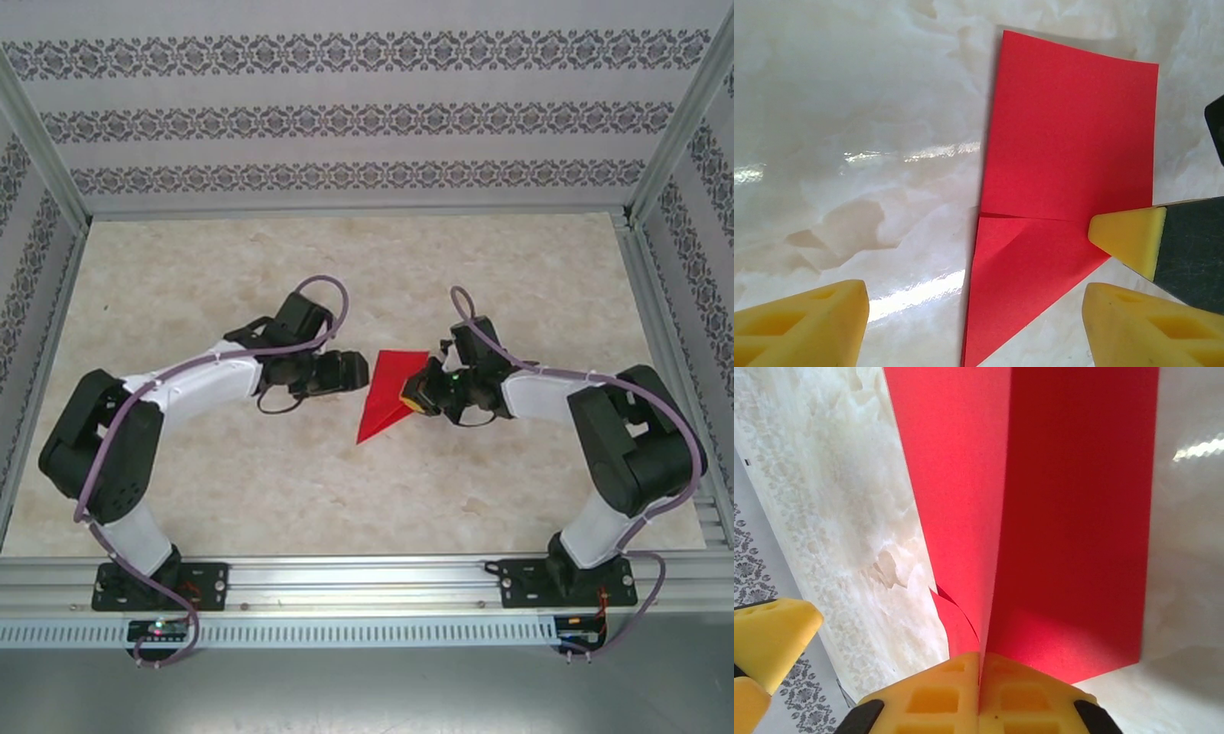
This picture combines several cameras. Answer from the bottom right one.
camera depth of pixel column 976, row 388 (meters) = 0.09
estimated depth of the red paper located at column 1063, row 520 (meters) = 0.08
depth to pixel column 1193, row 635 (meters) = 0.07
depth of pixel column 1002, row 611 (meters) = 0.11
pixel column 1008, row 484 z distance from camera (meters) = 0.09
pixel column 1065, row 485 camera depth (meters) = 0.08
